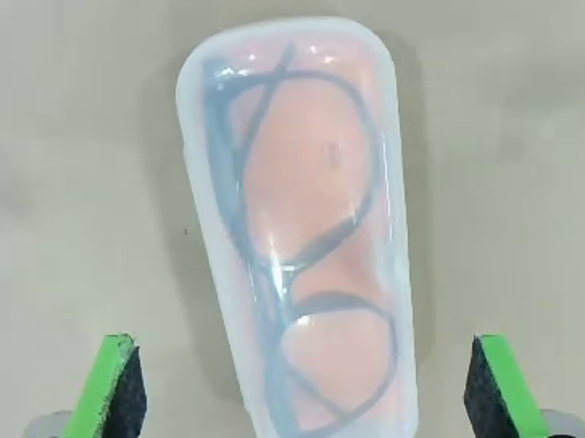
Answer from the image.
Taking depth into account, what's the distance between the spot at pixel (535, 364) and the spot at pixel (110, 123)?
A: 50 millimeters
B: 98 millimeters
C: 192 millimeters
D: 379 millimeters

C

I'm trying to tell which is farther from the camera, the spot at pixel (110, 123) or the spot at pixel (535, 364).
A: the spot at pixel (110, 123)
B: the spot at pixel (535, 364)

B

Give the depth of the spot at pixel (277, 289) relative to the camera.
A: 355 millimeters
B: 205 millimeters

B

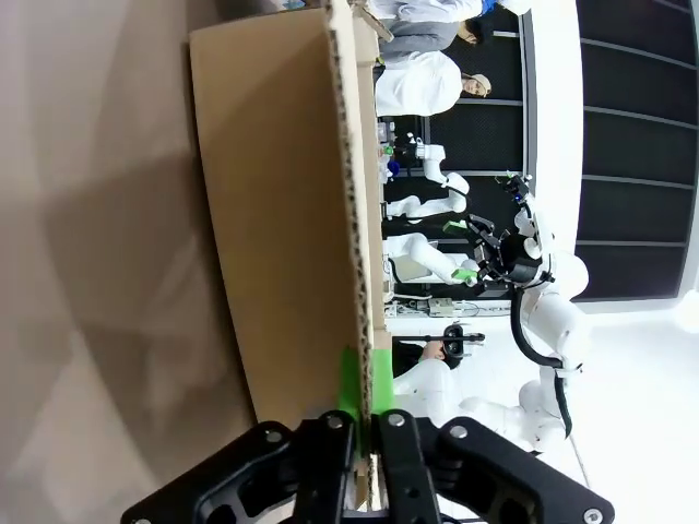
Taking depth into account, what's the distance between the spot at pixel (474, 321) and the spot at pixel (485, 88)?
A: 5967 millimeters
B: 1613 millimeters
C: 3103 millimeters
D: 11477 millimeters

C

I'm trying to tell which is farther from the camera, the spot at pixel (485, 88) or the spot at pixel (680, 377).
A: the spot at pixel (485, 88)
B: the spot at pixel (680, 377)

B

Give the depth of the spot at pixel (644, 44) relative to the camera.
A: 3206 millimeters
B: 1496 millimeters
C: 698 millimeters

A

